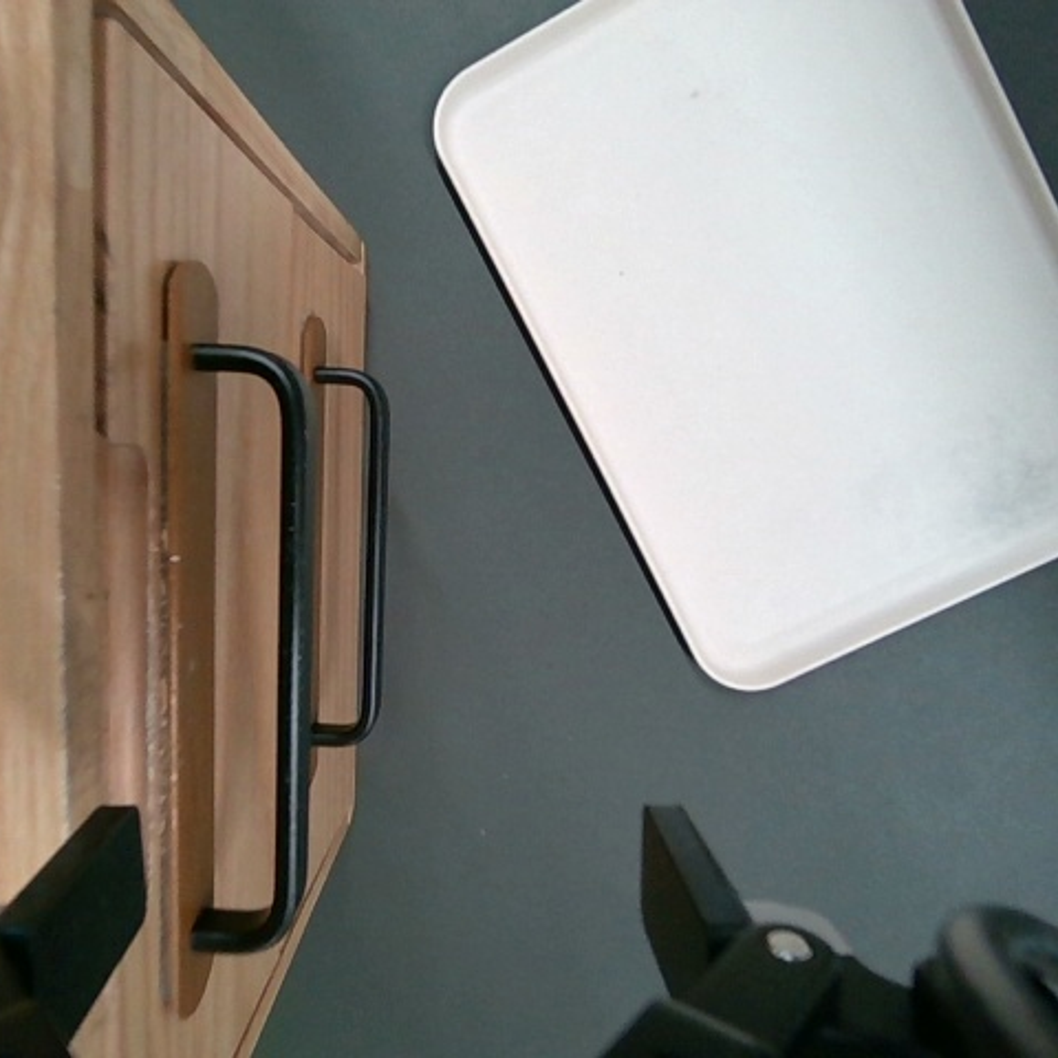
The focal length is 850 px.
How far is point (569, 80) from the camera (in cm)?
45.7
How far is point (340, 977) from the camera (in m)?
0.541
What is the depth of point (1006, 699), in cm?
47.5
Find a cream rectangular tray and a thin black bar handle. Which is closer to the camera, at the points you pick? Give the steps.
Cream rectangular tray: pixel (774, 236), depth ≈ 45.7 cm
Thin black bar handle: pixel (221, 931), depth ≈ 23.4 cm
Compare the depths: 23.4 < 45.7
Answer: thin black bar handle
